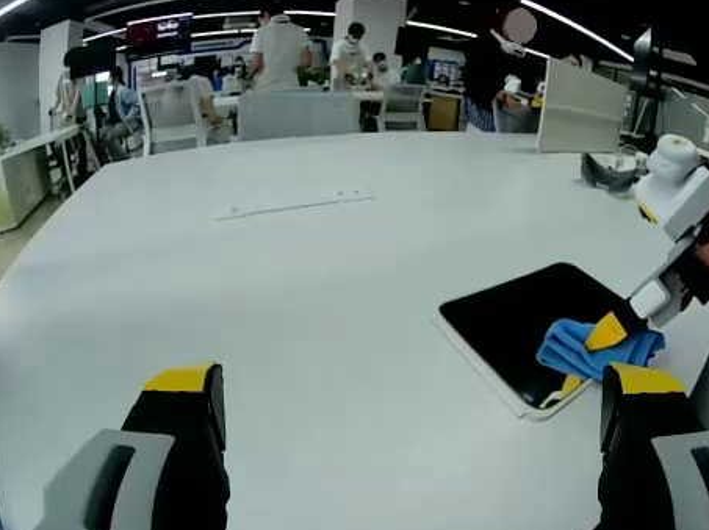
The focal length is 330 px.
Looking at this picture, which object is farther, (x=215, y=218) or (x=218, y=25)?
(x=218, y=25)

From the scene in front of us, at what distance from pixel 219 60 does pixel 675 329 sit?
5.629 meters

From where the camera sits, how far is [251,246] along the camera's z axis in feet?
1.610

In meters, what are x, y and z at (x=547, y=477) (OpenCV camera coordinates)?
(0.132, 0.163, 0.178)

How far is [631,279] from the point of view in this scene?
37.9cm

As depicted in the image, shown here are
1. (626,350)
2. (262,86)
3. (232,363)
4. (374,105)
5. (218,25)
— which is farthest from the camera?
(218,25)

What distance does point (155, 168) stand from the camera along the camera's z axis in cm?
94.6

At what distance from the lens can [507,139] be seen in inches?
51.65

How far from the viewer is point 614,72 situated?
356.9 cm

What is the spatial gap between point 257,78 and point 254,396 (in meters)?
2.423

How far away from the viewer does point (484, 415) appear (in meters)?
0.239

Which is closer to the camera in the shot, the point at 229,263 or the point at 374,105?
the point at 229,263

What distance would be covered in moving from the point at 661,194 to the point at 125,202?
975mm

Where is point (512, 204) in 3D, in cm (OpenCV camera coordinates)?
(33.3, -12.8, 63.9)

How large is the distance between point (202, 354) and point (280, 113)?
3.647 ft

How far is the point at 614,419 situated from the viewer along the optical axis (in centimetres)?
6.6

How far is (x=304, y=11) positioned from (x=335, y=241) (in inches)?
219.03

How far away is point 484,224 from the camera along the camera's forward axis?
548 mm

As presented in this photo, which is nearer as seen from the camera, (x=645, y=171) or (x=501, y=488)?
(x=501, y=488)

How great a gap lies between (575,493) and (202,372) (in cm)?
25.2

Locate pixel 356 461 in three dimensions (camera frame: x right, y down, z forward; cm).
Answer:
(-0.4, 14.5, 21.4)

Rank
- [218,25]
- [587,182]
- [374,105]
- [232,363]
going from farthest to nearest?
[218,25]
[374,105]
[587,182]
[232,363]

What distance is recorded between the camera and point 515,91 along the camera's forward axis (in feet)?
4.283
